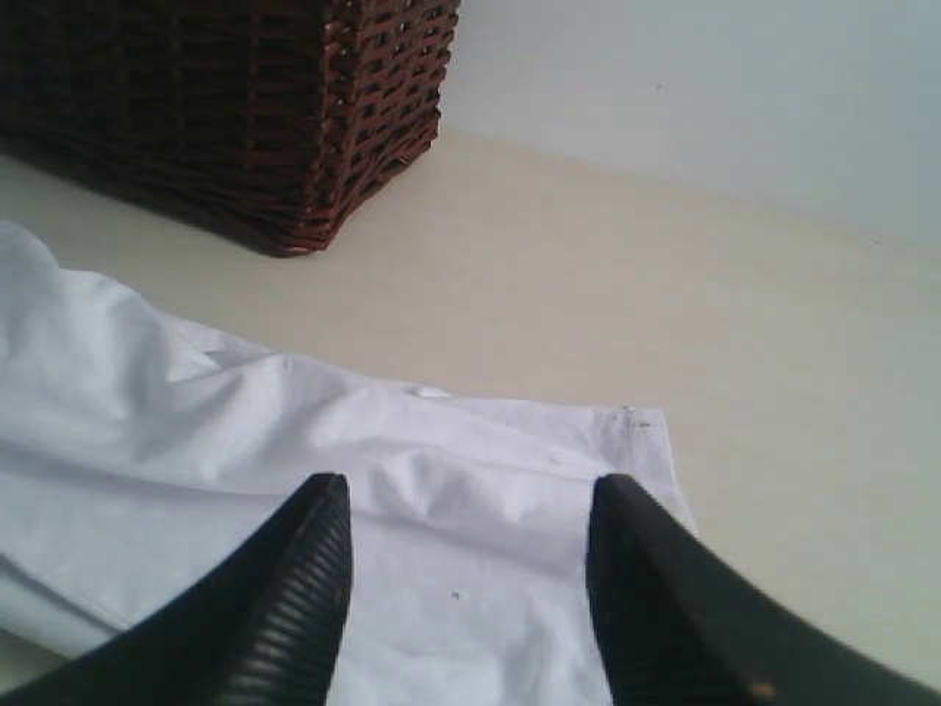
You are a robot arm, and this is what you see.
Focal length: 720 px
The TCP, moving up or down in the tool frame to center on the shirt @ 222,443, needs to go 9 centimeters down.
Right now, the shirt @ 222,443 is 23 centimeters from the gripper tips.
